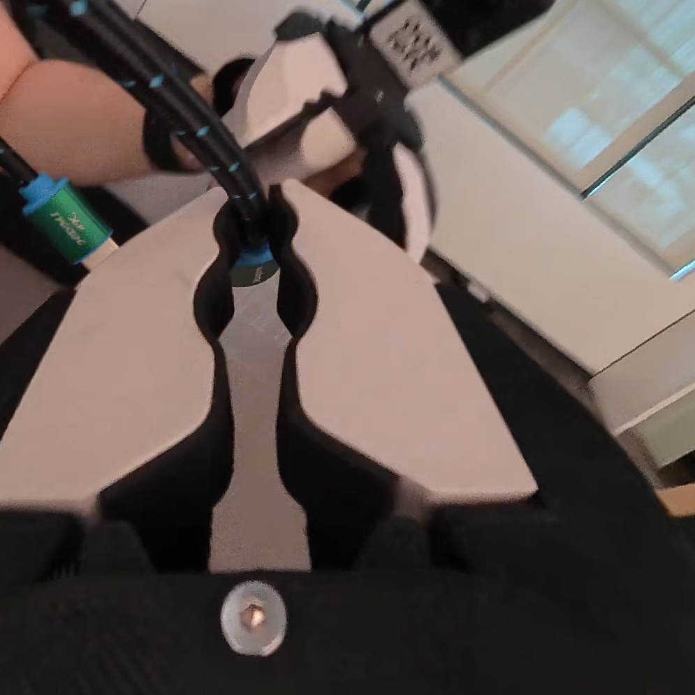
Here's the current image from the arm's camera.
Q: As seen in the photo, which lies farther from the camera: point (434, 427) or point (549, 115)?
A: point (549, 115)
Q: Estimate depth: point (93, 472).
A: 67 millimeters
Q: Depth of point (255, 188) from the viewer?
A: 106 millimeters
